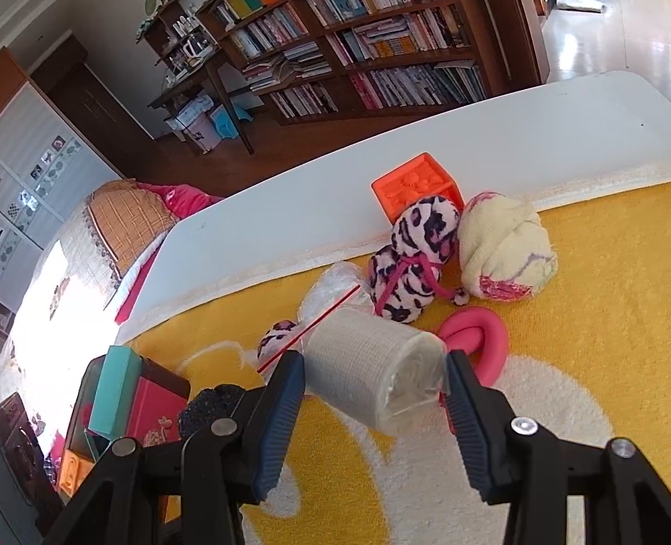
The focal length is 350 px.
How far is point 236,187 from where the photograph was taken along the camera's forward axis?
84.48 inches

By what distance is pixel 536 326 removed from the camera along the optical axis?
187mm

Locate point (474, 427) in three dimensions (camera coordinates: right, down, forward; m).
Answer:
(0.034, 0.039, 0.077)

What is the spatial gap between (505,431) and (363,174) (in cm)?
34.5

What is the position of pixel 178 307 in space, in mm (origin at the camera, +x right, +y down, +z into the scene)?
(-198, 44, 412)

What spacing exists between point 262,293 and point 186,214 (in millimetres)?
1134

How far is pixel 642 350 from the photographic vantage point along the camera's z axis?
13.9 centimetres

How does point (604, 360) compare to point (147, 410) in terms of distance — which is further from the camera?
point (147, 410)

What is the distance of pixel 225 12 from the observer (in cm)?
169.2

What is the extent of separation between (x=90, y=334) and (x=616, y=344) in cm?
152.5

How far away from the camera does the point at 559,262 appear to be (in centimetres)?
19.9

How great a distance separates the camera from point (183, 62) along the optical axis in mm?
2229

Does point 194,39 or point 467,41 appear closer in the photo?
point 467,41

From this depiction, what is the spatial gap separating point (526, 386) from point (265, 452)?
0.16 meters

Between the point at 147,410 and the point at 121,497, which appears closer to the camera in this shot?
the point at 121,497

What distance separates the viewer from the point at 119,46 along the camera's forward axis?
278.4 cm

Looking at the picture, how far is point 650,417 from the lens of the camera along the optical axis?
0.384 ft

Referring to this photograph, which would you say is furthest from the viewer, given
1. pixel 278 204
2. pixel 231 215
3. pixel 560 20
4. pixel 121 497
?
pixel 560 20

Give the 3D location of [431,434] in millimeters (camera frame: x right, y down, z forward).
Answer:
(54, 96, 186)

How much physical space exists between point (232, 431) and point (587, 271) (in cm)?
21.8

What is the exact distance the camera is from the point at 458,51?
117.7 cm

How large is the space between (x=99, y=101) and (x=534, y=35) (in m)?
5.59

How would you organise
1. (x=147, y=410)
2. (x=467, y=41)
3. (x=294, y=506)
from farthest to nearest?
(x=467, y=41) > (x=147, y=410) > (x=294, y=506)
